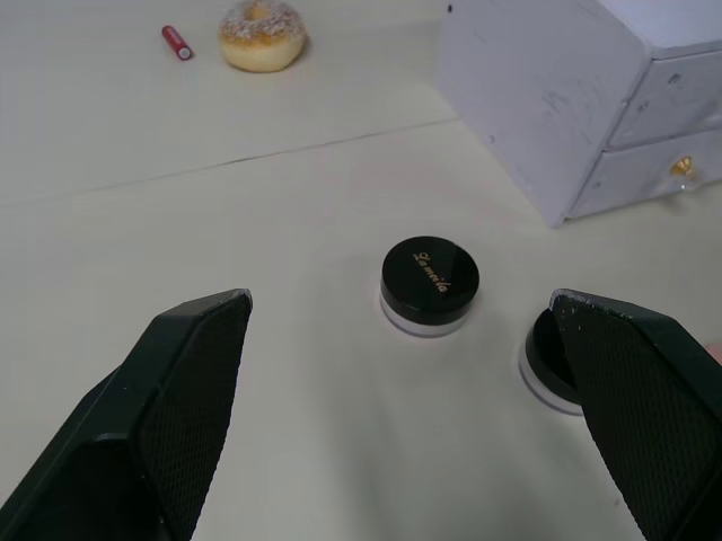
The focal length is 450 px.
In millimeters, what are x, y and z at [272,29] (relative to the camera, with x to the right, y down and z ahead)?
(-79, -213, 396)

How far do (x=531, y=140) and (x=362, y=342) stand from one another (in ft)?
0.585

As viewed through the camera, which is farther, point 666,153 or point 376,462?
point 666,153

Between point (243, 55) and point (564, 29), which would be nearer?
point (564, 29)

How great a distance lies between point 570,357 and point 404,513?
13.0 cm

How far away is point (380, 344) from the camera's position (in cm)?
24.2

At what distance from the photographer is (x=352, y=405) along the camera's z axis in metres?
0.220

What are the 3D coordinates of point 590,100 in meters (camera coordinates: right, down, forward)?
(0.126, -0.090, 0.238)

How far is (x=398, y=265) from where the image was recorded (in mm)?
248

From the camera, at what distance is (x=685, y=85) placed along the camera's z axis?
22.0cm

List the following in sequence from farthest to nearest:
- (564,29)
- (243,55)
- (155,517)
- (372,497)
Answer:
(243,55) → (564,29) → (372,497) → (155,517)

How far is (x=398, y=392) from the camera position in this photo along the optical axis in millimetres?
224

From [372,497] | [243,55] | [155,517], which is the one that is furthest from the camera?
[243,55]

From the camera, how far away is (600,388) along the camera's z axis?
0.081 metres

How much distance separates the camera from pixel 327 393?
22.4 cm

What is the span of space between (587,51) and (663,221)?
0.466ft

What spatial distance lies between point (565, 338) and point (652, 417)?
31mm

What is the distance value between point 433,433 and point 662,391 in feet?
0.519

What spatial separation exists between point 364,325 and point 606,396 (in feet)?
0.580

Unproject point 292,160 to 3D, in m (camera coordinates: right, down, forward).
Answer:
(-0.053, -0.082, 0.344)

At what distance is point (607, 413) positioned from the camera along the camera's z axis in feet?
0.257

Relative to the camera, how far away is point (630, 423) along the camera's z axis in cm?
7.2
